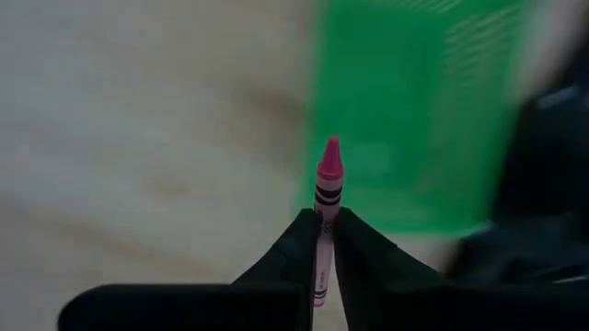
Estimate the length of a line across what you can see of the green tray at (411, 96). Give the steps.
True span ≈ 14.7 cm
Edges: (311, 104), (514, 122)
Span in the image = √((514 − 311)² + (122 − 104)²) = 204 px
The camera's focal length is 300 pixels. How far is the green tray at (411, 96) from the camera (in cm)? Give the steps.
Depth = focal length × true span / span in the image = 300 × 14.7 / 204 = 21.6 cm
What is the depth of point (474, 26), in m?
0.194
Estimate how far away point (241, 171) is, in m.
0.213
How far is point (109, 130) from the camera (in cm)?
19.3
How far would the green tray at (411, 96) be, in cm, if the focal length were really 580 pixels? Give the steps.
Depth = focal length × true span / span in the image = 580 × 14.7 / 204 = 41.8 cm
